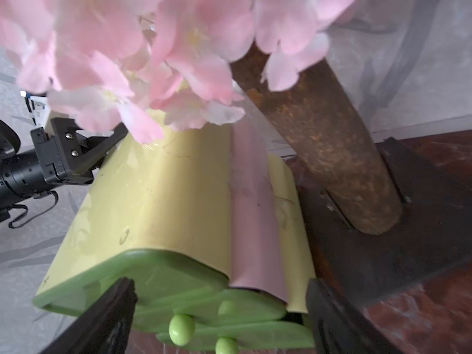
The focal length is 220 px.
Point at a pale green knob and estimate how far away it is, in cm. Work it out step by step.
Pixel: (182, 322)
Edges: (168, 328), (194, 332)
Size in the image = √((194 - 168)² + (332 - 328)²) = 26 px
Actual size ≈ 2.3 cm
Depth = focal length · actual size / size in the image = 220 · 2.3 / 26 = 19.5 cm
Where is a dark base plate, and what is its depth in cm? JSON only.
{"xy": [450, 227], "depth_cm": 19.4}
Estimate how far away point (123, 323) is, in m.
0.085
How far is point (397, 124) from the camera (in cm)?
30.1
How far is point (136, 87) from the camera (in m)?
0.071
